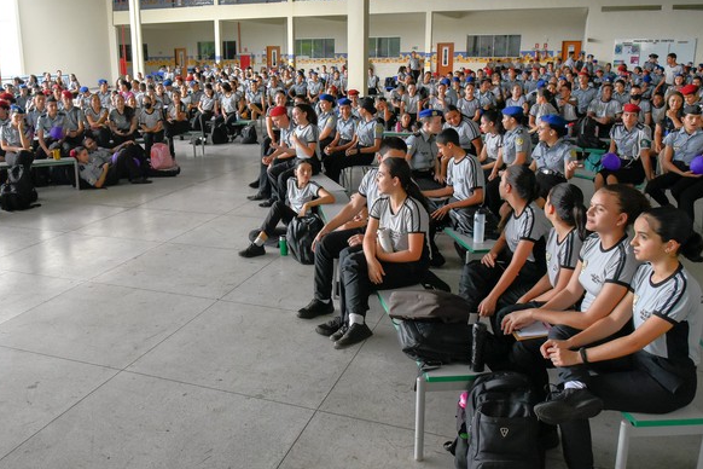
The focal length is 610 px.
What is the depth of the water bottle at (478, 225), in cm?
462.1
